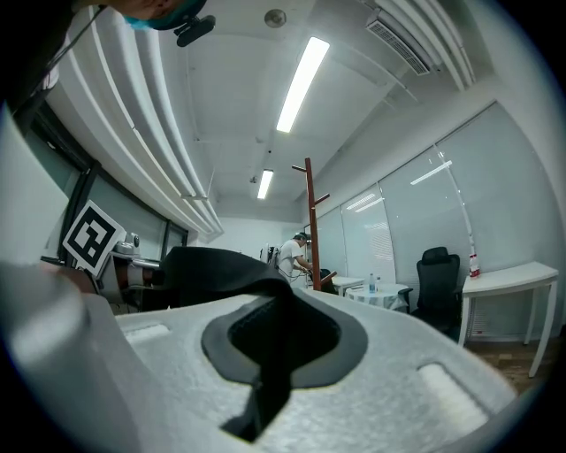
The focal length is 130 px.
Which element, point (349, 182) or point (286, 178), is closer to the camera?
point (349, 182)

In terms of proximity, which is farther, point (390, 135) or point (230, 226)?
point (230, 226)

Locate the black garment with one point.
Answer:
(208,272)

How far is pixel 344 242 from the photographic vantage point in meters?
2.779

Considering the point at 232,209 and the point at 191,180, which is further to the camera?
the point at 232,209

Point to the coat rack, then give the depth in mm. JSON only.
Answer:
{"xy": [312, 217], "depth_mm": 658}

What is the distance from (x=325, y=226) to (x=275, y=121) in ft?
8.977

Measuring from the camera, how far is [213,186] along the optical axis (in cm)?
363.6

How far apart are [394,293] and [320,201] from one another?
139.9cm

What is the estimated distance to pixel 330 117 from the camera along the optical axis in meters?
1.905

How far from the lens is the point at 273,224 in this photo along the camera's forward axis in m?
4.614

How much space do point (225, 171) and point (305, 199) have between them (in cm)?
282.4

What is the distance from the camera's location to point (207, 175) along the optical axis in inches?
115.66

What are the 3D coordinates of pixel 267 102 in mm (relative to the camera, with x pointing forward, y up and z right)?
(1623, 1857, -269)

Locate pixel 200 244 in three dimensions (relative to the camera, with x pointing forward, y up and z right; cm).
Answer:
(315.8, -55.9, -223.4)

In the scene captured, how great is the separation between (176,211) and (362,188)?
3.468m

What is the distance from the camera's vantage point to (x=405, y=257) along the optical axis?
58.69 inches

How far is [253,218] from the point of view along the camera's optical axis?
175.53 inches

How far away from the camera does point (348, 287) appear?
192.4cm
